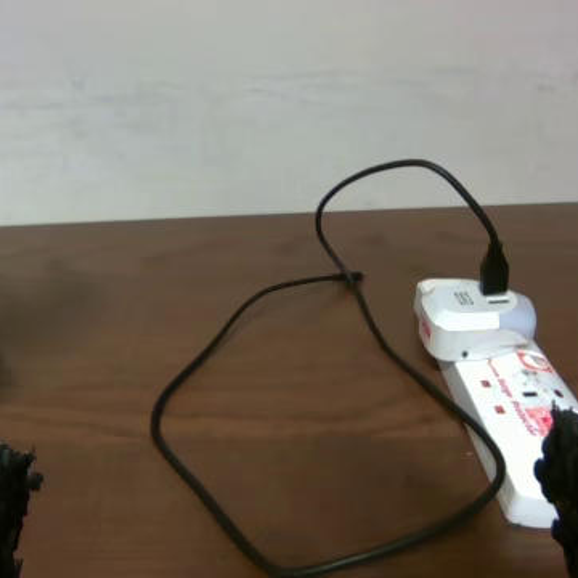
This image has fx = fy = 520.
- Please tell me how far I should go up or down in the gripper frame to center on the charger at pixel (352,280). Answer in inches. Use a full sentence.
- For the arm to point straight at the charger at pixel (352,280), its up/down shift in the gripper frame is 4.7 inches down.
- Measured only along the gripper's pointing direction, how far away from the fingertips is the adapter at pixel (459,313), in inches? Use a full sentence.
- Along the tool axis, the adapter at pixel (459,313) sits beyond the tool tip by 8.6 inches.
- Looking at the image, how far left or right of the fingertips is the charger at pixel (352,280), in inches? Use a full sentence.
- I need to move sideways to line up with the charger at pixel (352,280), and the move is 3.1 inches right.
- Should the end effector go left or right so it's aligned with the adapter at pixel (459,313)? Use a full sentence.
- The side of the gripper that the adapter at pixel (459,313) is on is the right.
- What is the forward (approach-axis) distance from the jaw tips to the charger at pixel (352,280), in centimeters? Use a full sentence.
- The forward distance from the fingertips along the approach axis to the charger at pixel (352,280) is 36.2 centimeters.
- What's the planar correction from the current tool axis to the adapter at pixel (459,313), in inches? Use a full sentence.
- Aligning the claw with the adapter at pixel (459,313) in the tool frame takes 4.8 inches right and 3.2 inches down.
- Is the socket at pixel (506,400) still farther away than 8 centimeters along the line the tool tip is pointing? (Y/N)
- Y
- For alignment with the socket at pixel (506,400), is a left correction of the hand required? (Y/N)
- N
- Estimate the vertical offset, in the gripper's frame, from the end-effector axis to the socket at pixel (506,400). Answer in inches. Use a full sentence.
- The TCP, moving up or down in the gripper frame to center on the socket at pixel (506,400), needs to go 4.5 inches down.
